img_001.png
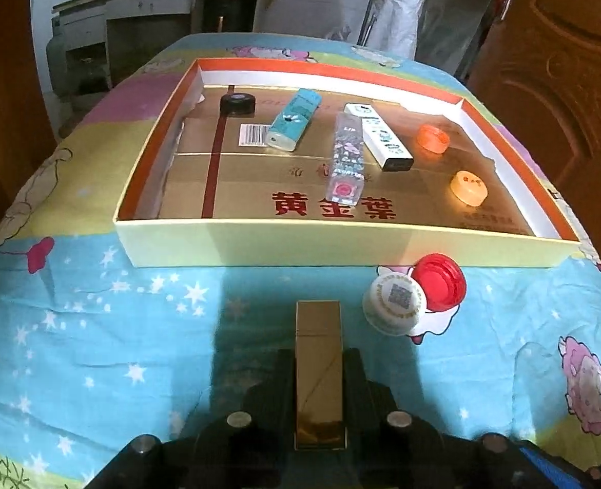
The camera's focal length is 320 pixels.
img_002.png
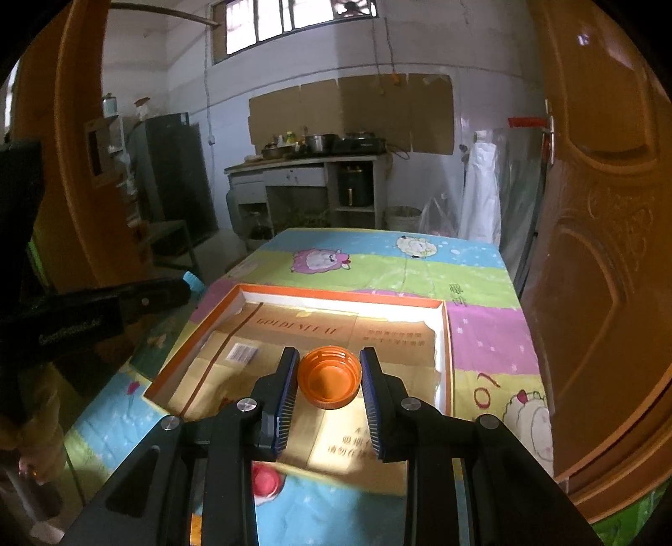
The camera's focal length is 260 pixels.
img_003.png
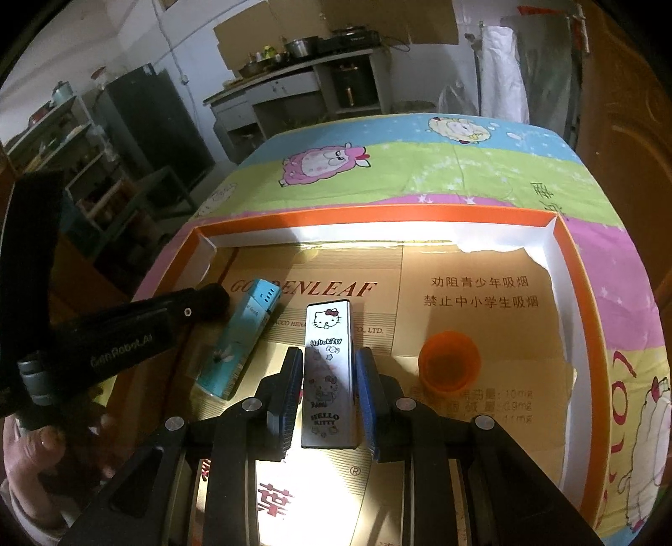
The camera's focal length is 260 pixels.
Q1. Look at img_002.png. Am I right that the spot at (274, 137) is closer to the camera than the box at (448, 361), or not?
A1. no

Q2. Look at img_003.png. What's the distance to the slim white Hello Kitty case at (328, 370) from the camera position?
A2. 12.1 cm

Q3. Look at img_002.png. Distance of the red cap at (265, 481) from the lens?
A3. 16.4 cm

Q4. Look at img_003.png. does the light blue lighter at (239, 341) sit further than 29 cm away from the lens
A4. no

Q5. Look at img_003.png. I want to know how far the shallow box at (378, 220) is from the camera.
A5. 16.9 cm

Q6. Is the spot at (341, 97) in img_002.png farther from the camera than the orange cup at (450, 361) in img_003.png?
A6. yes

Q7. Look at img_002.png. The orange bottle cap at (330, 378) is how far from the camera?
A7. 12.1 cm

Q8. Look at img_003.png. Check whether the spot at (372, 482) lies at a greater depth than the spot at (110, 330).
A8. yes

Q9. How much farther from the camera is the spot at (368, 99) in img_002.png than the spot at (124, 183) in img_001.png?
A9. 144.7 cm

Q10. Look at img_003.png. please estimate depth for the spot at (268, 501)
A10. 10.0 cm

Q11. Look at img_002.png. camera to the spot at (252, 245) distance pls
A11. 219.1 cm

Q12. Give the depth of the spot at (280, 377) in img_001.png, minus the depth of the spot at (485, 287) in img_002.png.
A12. -27.4 cm

